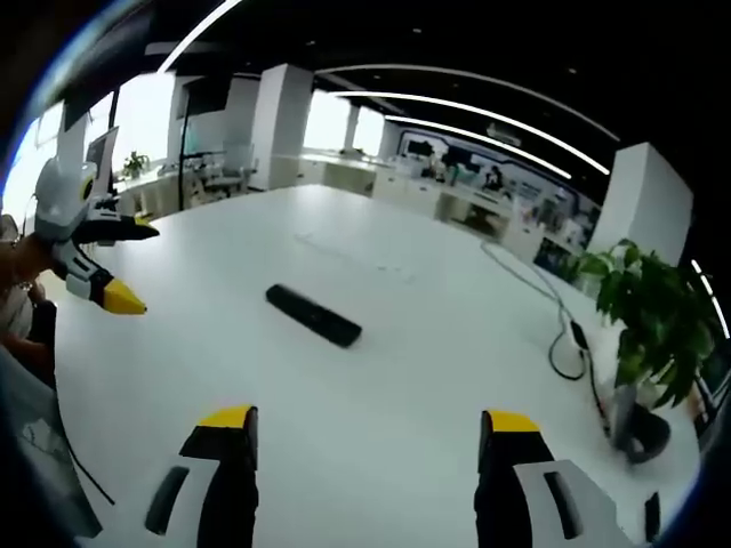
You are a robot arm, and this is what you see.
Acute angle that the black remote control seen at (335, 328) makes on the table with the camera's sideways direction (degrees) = 30
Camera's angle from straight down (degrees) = 61
